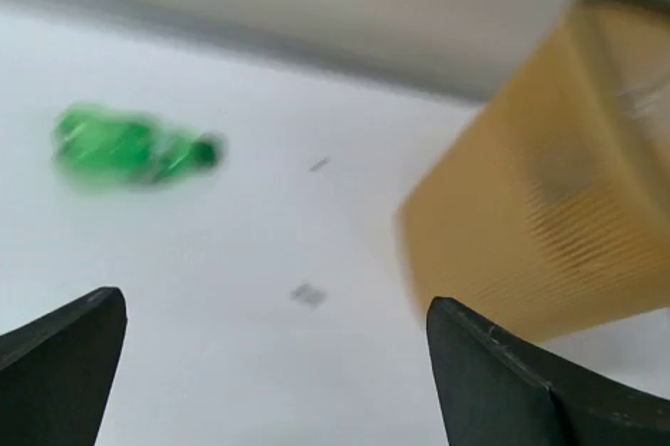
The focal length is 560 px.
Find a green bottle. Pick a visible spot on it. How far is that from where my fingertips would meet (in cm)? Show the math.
Where the fingertips would meet: at (273, 306), depth ≈ 14.9 cm
Green bottle: at (128, 149), depth ≈ 51.0 cm
Forward = object depth - fingertip depth = 51.0 - 14.9 = 36.1 cm
Right of the fingertips ≈ -14.8 cm
Down from the fingertips ≈ -10.4 cm
Straight-line distance = √(forward² + right² + down²) = √(36.1² + (-14.8)² + (-10.4)²) = 40.4 cm
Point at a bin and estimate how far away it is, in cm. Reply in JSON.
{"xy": [565, 224], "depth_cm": 41.2}
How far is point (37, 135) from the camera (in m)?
0.543
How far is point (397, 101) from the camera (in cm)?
74.9
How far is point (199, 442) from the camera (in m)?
0.471
